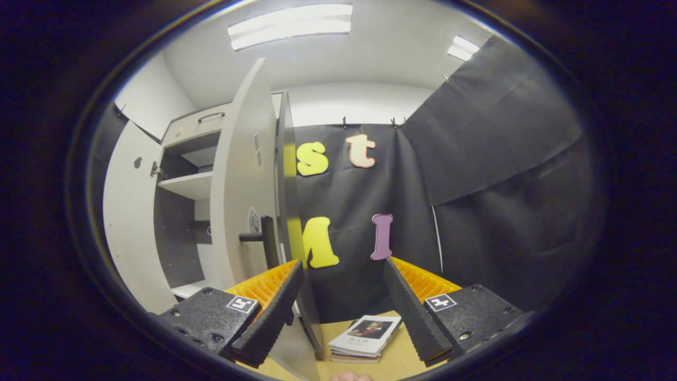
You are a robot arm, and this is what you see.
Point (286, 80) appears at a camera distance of 1.387 metres.
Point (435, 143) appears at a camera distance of 0.862 metres.
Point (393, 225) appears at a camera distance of 0.873 metres.
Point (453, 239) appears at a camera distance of 0.762 metres.
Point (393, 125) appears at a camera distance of 1.163 metres.
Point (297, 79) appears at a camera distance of 1.408 metres.
